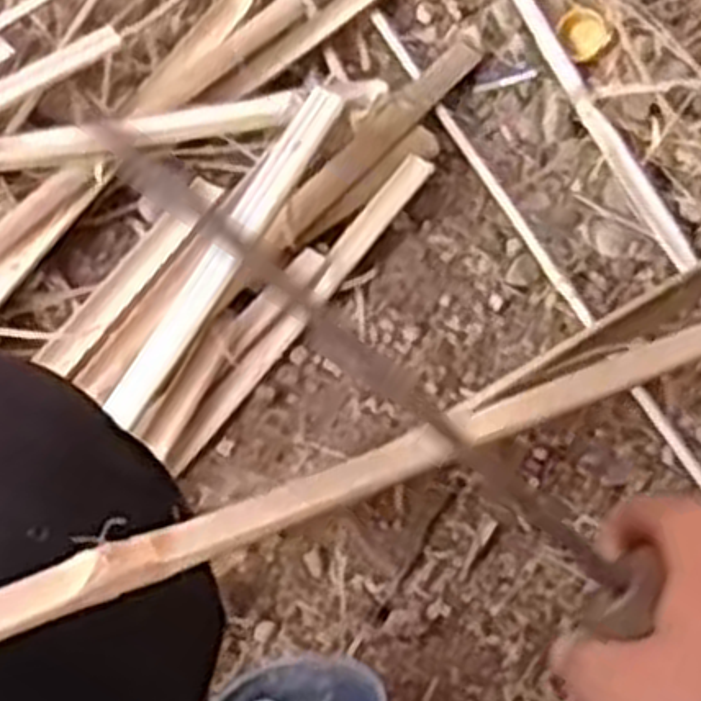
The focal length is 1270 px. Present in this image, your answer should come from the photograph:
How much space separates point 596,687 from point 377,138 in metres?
0.636

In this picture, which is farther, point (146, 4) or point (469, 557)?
point (146, 4)

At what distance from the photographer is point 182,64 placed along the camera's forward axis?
982mm

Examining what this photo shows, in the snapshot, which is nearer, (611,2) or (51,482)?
(51,482)

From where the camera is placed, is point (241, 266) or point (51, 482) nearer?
point (51, 482)

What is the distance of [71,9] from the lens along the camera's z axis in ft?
3.377

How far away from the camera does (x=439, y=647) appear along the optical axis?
79.7 cm

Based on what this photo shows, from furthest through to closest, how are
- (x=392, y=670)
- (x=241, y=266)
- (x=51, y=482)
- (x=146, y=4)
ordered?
(x=146, y=4) > (x=241, y=266) > (x=392, y=670) > (x=51, y=482)

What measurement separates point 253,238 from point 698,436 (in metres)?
0.334

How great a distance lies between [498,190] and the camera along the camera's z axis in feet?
3.108

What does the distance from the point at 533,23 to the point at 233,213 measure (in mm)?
287

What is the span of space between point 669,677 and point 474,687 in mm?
460

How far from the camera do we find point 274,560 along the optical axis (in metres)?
0.822

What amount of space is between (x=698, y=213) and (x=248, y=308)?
332 millimetres

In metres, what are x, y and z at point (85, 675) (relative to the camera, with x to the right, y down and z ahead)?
(-0.086, 0.107, 0.424)

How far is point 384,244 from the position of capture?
0.926 m

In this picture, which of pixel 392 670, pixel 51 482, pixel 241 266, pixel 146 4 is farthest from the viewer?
pixel 146 4

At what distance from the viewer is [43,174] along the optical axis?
962mm

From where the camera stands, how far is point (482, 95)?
0.974 metres

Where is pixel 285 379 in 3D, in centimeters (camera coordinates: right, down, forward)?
(-4.4, 2.0, 87.3)

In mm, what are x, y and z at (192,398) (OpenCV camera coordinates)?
(-105, 32, 860)

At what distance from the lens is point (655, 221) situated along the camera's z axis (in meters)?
0.909

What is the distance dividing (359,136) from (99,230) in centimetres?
20.1
